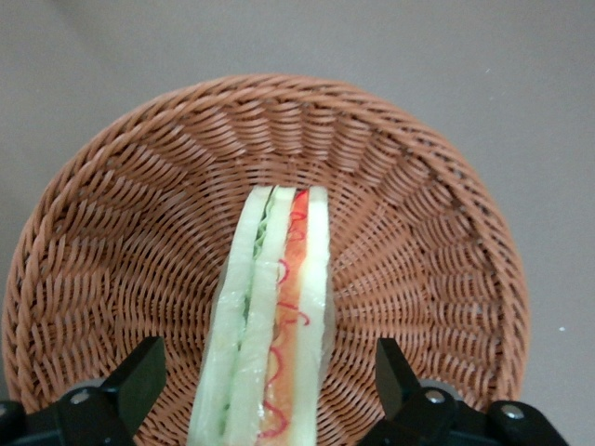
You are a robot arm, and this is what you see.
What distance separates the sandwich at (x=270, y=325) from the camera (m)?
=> approximately 0.156 metres
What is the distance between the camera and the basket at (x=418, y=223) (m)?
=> approximately 0.233 metres
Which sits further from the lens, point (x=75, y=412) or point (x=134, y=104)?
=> point (x=134, y=104)
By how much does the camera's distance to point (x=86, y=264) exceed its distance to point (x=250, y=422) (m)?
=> approximately 0.091 metres
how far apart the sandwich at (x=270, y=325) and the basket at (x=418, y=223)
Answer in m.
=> approximately 0.127 metres
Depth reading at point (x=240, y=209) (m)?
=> approximately 0.234 metres
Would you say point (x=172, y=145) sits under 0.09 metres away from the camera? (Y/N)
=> N
